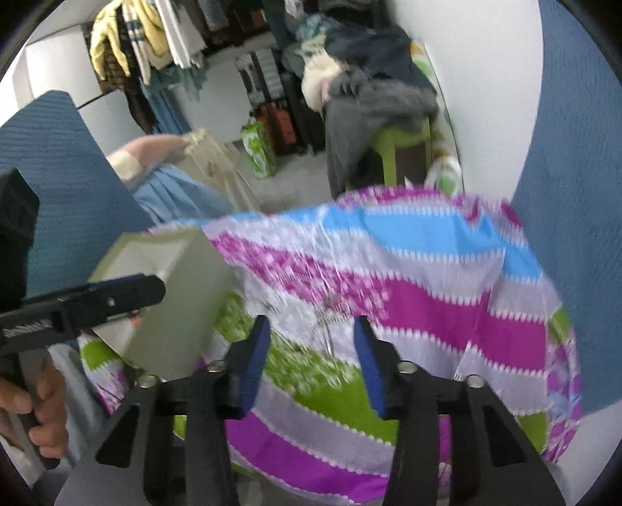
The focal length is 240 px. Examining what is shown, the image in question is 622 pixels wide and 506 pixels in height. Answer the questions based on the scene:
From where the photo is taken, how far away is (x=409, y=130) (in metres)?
0.542

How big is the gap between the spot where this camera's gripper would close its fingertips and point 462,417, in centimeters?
9.2

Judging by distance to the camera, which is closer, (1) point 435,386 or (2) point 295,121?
(1) point 435,386

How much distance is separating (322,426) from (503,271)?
0.276m

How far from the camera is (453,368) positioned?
0.188 m

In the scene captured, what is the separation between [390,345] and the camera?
0.304 feet

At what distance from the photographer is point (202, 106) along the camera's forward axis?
6.041ft

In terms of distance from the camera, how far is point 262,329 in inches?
4.16

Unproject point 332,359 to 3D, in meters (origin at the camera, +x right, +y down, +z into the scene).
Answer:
(0.025, 0.105, 0.237)

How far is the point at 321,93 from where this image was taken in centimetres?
95.0

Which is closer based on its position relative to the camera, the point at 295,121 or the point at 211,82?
the point at 295,121

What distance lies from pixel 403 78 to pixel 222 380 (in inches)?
36.88

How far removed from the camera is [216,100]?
1.796m

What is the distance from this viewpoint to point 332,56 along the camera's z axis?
2.499 ft

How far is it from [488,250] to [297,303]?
24.3 centimetres

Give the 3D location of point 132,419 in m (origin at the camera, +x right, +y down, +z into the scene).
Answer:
(-0.058, 0.052, 0.049)

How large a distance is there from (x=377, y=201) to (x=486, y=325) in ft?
0.833

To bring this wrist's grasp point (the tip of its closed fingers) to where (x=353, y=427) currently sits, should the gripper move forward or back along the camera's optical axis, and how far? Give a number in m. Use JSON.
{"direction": "forward", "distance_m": 0.053}

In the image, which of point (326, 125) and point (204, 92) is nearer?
point (326, 125)

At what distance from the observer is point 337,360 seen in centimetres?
23.5

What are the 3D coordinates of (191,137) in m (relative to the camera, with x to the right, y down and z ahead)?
(-0.415, -0.432, 0.691)

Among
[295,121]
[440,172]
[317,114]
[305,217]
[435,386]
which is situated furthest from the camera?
[295,121]

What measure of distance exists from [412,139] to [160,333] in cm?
72.9

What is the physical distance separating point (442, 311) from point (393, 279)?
0.228ft

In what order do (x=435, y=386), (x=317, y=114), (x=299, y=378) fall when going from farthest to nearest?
(x=317, y=114)
(x=299, y=378)
(x=435, y=386)

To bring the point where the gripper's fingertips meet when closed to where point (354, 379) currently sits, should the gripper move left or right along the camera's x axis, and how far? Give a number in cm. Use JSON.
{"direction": "right", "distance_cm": 4.5}

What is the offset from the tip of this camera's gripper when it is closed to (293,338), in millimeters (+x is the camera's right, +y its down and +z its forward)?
(-18, 53, 132)
